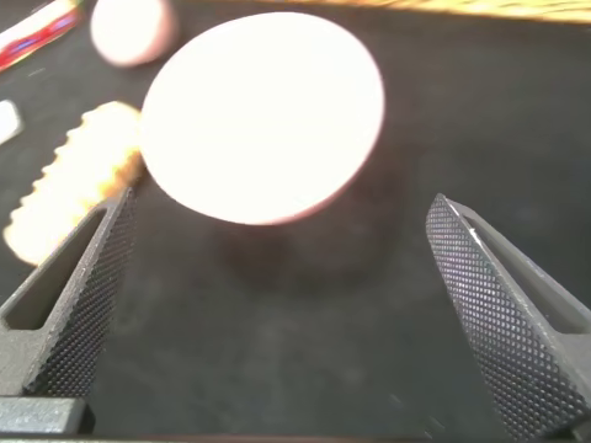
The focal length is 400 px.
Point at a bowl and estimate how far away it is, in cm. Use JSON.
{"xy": [261, 117], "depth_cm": 27.2}
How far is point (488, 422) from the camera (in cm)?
22.9
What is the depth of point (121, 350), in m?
0.30
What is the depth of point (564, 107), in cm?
27.4
